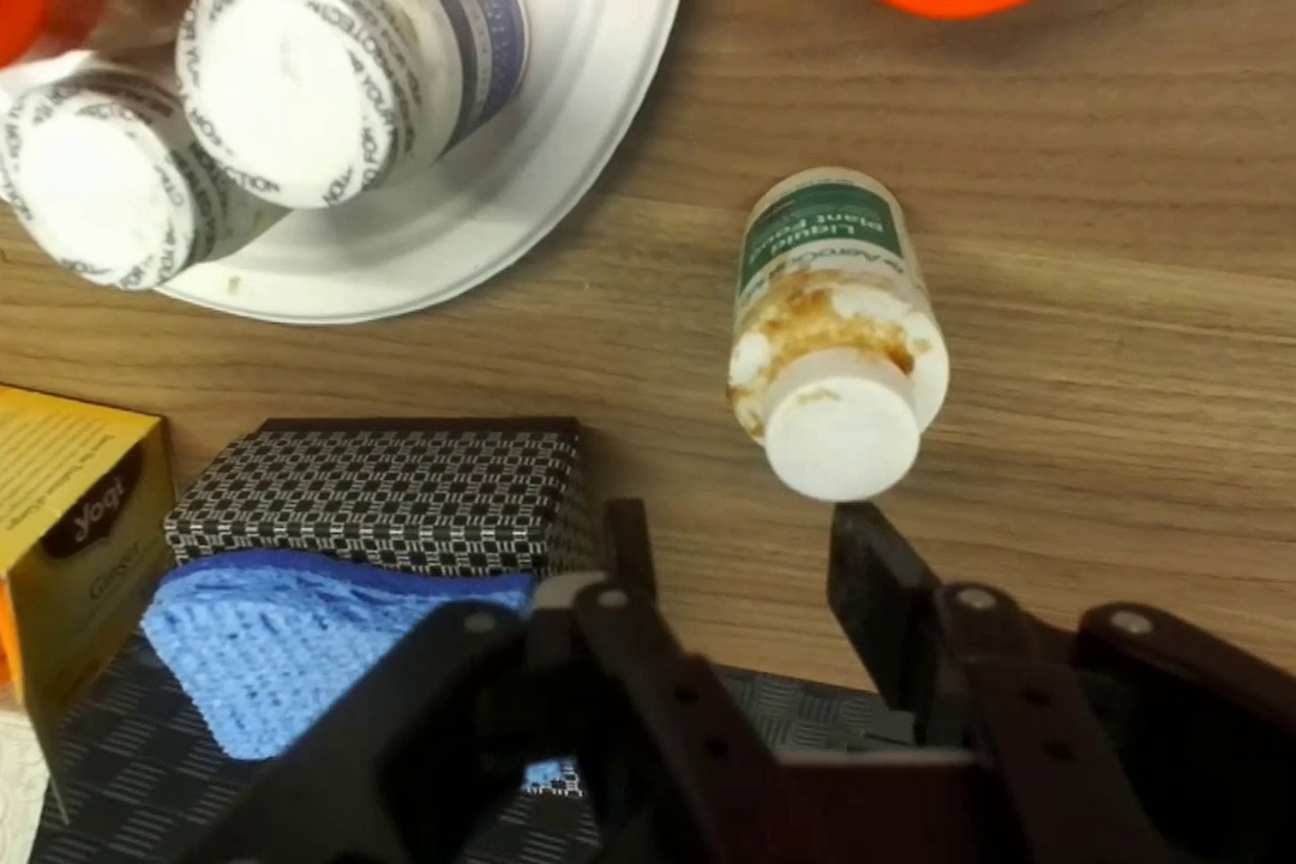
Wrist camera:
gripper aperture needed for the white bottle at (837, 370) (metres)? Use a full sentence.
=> In reality, the white bottle at (837, 370) is 0.038 metres wide.
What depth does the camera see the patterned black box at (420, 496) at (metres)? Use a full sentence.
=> The camera's distance to the patterned black box at (420, 496) comes out to 0.245 metres.
